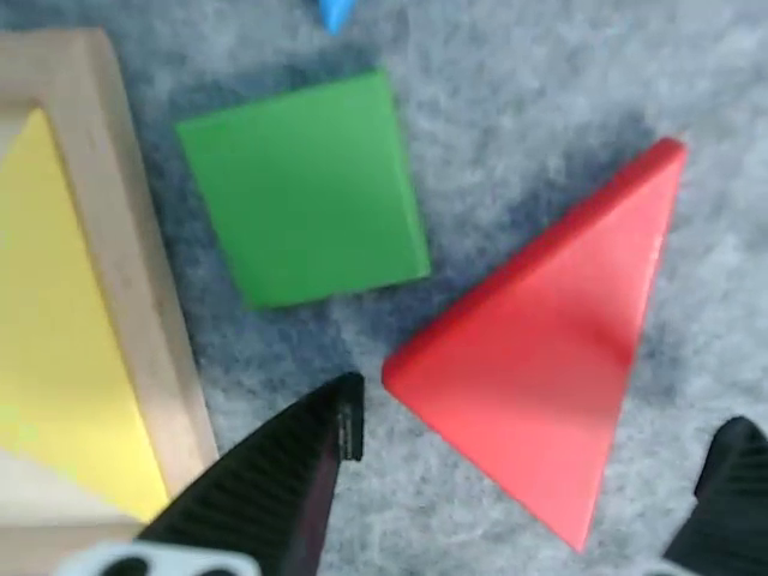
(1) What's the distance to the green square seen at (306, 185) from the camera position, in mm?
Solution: 90
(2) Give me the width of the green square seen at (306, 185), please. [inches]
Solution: 1.4
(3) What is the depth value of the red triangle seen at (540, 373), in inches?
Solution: 4.2
